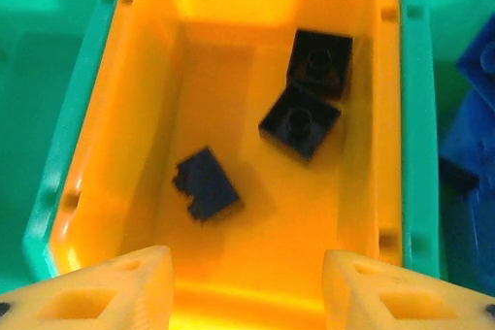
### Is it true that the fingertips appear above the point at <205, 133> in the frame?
no

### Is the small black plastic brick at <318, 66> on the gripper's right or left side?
right

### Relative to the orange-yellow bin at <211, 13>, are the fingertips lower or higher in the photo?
lower

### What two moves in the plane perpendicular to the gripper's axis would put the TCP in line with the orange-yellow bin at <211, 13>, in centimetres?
left: 2.2 centimetres and up: 3.8 centimetres

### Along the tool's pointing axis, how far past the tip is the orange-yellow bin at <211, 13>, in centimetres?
about 14.5 centimetres

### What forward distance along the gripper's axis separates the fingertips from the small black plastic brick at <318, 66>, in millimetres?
about 132 millimetres

